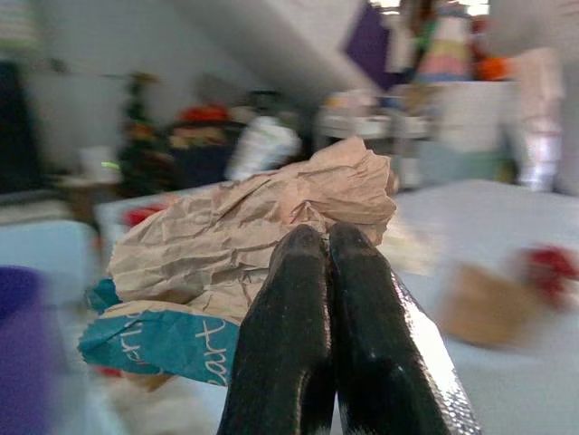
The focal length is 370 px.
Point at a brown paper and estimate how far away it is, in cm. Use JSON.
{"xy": [263, 227], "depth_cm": 12.8}
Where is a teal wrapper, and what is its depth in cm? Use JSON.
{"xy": [154, 339], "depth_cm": 11.2}
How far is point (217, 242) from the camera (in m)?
0.128
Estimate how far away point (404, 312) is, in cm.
6.3
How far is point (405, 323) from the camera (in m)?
0.061
